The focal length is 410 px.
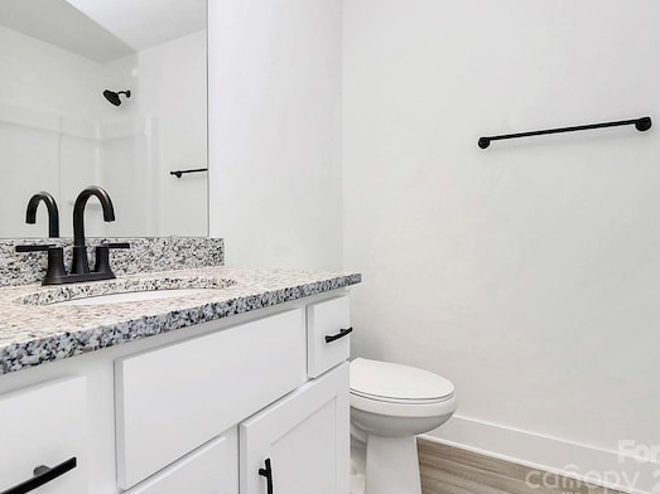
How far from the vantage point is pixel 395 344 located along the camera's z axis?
2023mm

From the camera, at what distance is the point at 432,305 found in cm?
192

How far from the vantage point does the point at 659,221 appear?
1.45 meters

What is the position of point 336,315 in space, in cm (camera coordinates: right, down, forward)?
(2, 17, 100)

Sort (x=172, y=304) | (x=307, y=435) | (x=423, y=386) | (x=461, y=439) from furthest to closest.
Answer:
(x=461, y=439), (x=423, y=386), (x=307, y=435), (x=172, y=304)

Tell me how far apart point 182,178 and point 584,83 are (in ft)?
5.13

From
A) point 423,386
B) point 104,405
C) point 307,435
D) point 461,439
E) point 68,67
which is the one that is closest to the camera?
point 104,405

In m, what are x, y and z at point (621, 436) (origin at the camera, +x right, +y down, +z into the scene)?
(1.11, 0.72, 1.52)

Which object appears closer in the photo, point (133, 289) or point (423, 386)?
point (133, 289)

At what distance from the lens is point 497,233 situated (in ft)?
5.77

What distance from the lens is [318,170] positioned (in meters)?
1.98

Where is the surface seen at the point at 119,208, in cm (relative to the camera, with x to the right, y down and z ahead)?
(-59, -11, 117)

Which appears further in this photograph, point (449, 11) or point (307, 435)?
point (449, 11)

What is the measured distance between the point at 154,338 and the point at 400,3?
201 centimetres

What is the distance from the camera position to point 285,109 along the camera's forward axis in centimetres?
177

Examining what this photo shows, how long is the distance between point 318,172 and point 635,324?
1.45 metres

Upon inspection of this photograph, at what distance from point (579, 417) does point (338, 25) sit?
214 cm

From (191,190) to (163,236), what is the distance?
201 millimetres

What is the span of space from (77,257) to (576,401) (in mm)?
1792

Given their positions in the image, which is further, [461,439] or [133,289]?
[461,439]

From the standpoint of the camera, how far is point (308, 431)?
879mm

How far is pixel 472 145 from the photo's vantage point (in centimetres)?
181

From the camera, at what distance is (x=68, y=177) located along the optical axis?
105 cm
